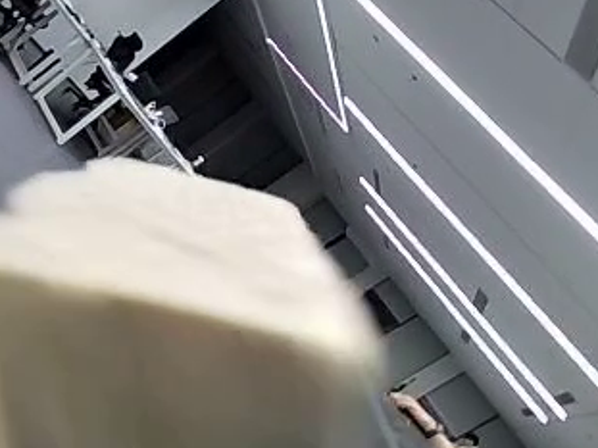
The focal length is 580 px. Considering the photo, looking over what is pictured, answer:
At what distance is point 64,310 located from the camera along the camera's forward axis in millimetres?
46

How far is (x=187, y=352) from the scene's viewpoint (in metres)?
0.047

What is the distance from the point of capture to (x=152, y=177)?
0.074 metres

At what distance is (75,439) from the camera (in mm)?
48

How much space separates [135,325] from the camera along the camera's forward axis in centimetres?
4.7
